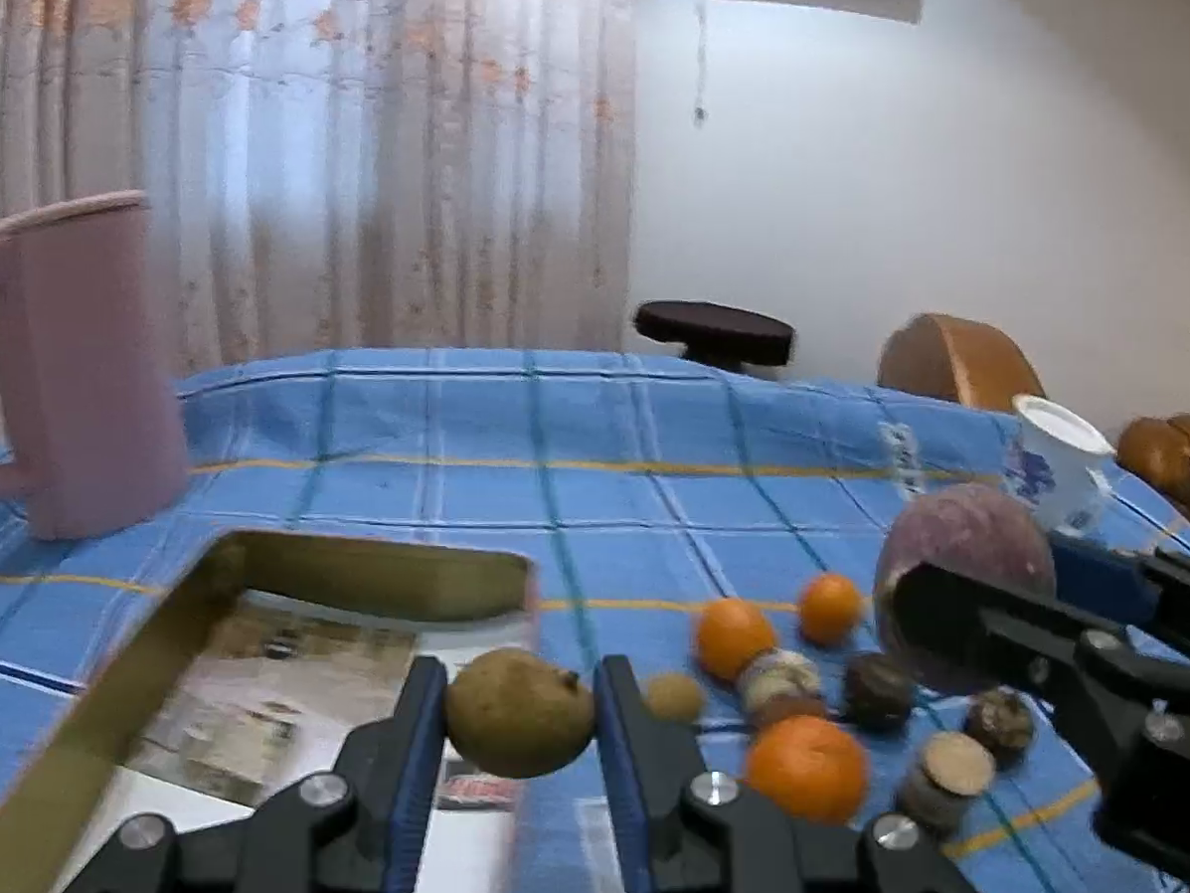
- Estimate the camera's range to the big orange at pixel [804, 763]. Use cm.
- 17.0 cm
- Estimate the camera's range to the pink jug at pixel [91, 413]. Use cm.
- 30.3 cm
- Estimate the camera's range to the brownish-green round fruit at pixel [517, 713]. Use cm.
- 10.5 cm
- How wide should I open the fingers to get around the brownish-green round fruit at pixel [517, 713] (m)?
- 0.028 m
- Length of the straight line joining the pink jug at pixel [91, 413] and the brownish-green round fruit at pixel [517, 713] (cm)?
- 34.4 cm
